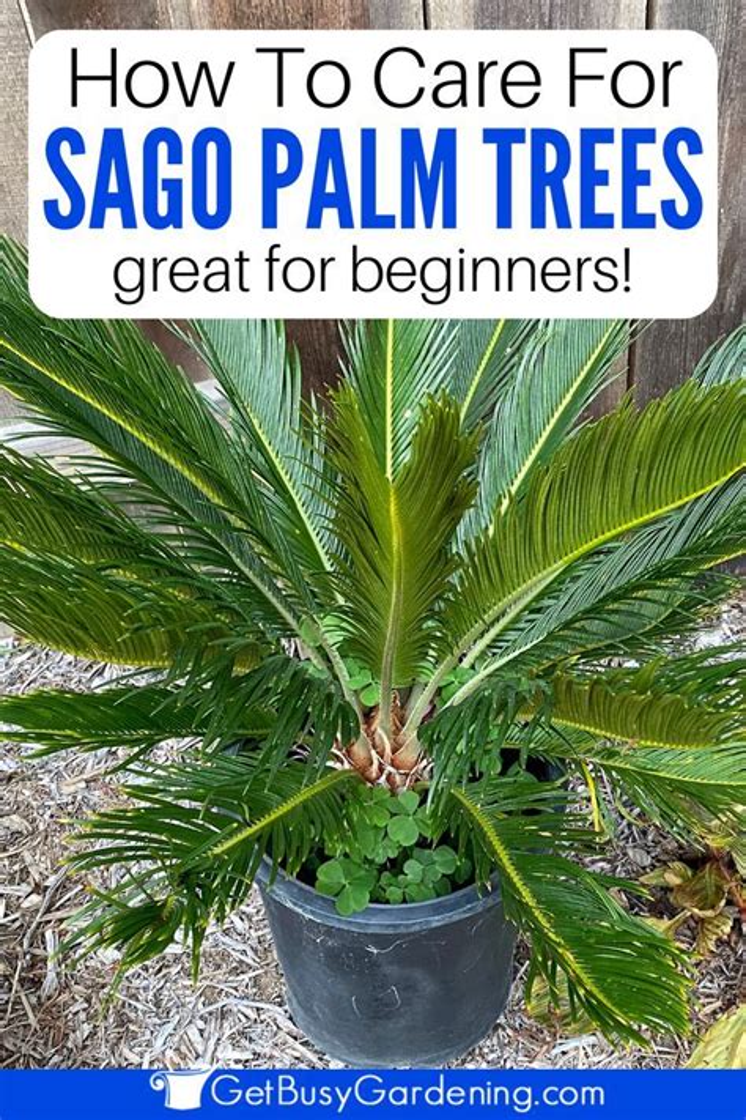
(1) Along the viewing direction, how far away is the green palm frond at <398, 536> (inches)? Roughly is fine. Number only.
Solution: 61
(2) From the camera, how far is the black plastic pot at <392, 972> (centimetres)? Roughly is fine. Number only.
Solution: 186
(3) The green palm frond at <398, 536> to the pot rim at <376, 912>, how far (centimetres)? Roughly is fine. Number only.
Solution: 47
